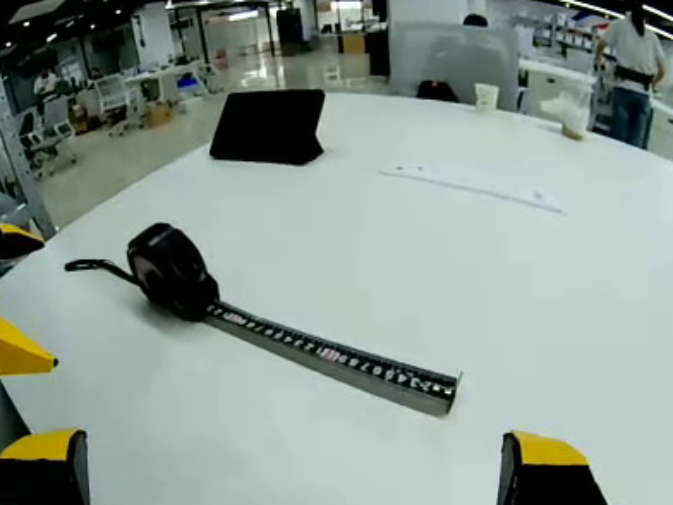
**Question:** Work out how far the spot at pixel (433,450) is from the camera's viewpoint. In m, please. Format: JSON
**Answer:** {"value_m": 0.215}

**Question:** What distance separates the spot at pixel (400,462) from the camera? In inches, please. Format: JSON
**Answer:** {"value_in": 8.3}

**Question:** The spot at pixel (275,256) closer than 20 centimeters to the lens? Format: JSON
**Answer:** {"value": false}

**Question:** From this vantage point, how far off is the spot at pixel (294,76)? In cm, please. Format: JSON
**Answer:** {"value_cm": 445.7}

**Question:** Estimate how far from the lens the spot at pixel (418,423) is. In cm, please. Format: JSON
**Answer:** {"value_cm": 23.4}

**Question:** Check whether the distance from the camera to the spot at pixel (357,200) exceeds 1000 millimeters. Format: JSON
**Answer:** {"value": false}

